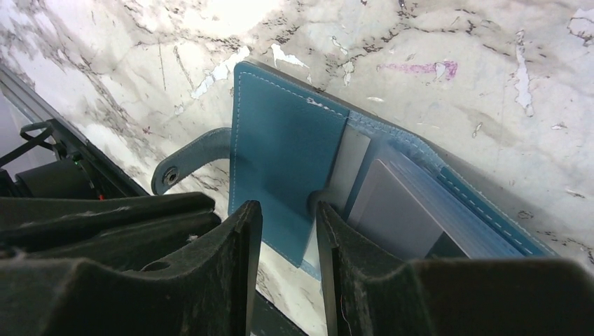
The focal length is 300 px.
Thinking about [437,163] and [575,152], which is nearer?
[575,152]

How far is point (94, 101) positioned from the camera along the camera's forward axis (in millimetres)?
280

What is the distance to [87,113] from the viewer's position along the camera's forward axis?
302 millimetres

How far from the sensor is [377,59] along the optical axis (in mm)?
108

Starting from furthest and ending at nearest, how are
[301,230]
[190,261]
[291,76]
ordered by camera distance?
[301,230], [291,76], [190,261]

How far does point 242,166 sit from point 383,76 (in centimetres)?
8.8

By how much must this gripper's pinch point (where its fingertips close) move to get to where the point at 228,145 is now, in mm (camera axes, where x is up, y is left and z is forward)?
(33, 34, 21)

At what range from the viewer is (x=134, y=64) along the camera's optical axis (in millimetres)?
210

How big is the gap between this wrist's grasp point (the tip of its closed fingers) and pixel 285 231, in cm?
2.5

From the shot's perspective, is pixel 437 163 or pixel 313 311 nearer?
pixel 437 163

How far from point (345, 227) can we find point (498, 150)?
0.055 metres

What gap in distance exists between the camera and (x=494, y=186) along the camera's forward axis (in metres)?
0.101

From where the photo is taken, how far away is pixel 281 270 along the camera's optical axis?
0.658ft

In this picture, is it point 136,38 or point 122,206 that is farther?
point 136,38

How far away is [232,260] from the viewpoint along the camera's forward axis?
8.9 cm

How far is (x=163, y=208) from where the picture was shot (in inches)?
4.66

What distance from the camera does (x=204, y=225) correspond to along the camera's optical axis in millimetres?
121

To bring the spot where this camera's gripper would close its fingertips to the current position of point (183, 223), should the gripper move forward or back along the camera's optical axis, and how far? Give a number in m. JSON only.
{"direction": "back", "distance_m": 0.033}

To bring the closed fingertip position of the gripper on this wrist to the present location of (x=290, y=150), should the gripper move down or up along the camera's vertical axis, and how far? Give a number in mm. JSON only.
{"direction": "up", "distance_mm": 28}

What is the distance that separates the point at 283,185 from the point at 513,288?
4.92 inches

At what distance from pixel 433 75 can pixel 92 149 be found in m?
0.359

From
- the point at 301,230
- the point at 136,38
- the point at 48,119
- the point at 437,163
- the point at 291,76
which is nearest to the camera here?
the point at 437,163

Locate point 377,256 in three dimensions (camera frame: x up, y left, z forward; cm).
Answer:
(-2.3, -2.1, 8.1)

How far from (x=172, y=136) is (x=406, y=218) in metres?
0.174

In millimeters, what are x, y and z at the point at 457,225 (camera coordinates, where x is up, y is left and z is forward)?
(-17, -48, 92)

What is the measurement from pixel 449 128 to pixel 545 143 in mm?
26

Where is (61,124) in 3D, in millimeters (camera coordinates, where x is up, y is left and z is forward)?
(55, 288, 365)
